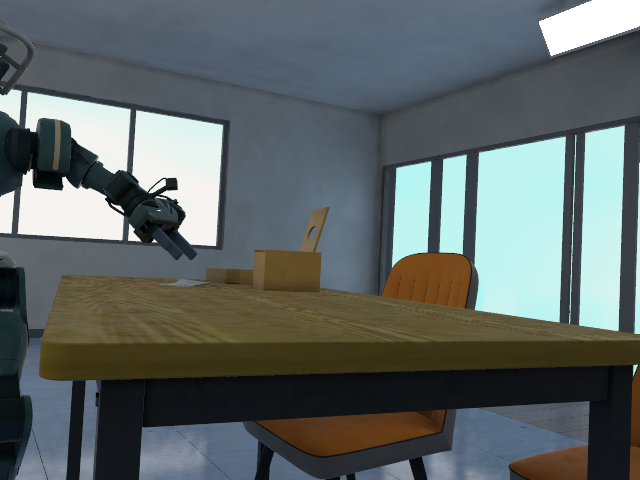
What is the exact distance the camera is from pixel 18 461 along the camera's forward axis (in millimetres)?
1410

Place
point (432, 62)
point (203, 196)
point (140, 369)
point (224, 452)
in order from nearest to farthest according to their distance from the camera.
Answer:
1. point (140, 369)
2. point (224, 452)
3. point (432, 62)
4. point (203, 196)

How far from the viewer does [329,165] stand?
7025 mm

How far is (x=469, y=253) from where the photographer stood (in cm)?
598.5

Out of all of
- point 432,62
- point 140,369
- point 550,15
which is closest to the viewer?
point 140,369

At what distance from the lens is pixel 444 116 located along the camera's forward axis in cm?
641.4

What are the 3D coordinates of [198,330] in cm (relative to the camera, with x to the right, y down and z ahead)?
(-10.1, 7.5, 49.0)

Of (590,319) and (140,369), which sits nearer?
(140,369)

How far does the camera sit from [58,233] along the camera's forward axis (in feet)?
56.21

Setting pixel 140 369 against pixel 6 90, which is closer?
pixel 140 369

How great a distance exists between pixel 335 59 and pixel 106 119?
1411.7 cm

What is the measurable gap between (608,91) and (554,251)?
6.62 m

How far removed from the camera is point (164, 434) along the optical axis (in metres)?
2.69

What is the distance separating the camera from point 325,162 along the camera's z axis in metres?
7.00

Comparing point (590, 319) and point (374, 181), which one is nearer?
point (374, 181)

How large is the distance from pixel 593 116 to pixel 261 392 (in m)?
5.07

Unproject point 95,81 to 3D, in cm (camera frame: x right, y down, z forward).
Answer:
(-216.3, -152.7, 570.9)

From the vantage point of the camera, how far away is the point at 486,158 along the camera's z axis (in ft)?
41.05

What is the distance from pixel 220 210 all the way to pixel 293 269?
5291mm

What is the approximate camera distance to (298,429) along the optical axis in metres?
1.32

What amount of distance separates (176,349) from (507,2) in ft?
14.30

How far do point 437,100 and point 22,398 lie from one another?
5844 millimetres

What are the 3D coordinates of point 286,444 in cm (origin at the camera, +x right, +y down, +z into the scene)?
(-7.3, 44.6, 129.2)
